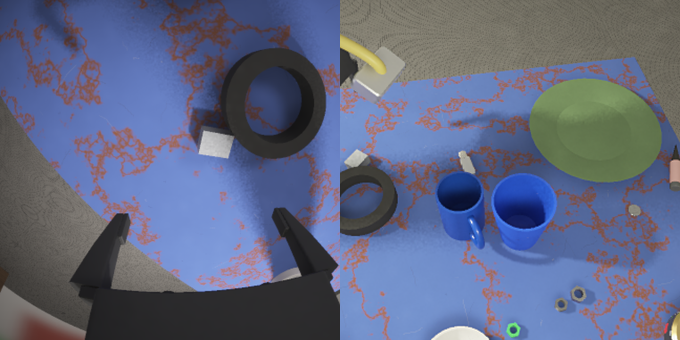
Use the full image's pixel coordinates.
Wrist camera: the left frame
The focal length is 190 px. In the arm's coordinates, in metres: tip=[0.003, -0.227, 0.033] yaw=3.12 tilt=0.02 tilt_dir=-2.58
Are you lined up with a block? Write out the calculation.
Block: pixel (215, 142)
Going straight down, the gripper lands at: (192, 147)
Offset right in the image: about 0.020 m
Offset up in the image: about 0.012 m
Image right, in the arm's axes = (cos(yaw), sin(yaw)) = (cos(3.12), sin(3.12)) = (-1.000, 0.022)
Image up, in the arm's axes = (-sin(yaw), cos(yaw)) = (-0.022, -1.000)
Move = offset right * image right + offset up * image up = 0.020 * (-1.000, 0.022) + 0.012 * (-0.022, -1.000) = (-0.020, -0.012) m
Target = tip + move = (0.003, -0.227) + (-0.020, -0.012) = (-0.017, -0.239) m
Distance to move = sqrt((-0.020)^2 + (-0.012)^2) = 0.023 m
Lined up (within 0.02 m)? 0.023 >= 0.02, so no
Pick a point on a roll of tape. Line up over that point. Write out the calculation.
Roll of tape: pixel (306, 113)
Going straight down, the gripper lands at: (192, 147)
Offset right in the image: about 0.119 m
Offset up in the image: about 0.047 m
Image right, in the arm's axes = (cos(yaw), sin(yaw)) = (cos(3.12), sin(3.12)) = (-1.000, 0.022)
Image up, in the arm's axes = (-sin(yaw), cos(yaw)) = (-0.022, -1.000)
Move = offset right * image right + offset up * image up = 0.119 * (-1.000, 0.022) + 0.047 * (-0.022, -1.000) = (-0.120, -0.044) m
Target = tip + move = (0.003, -0.227) + (-0.120, -0.044) = (-0.117, -0.271) m
Distance to move = sqrt((-0.120)^2 + (-0.044)^2) = 0.128 m
Lined up before moving (within 0.02 m)? 0.128 >= 0.02, so no
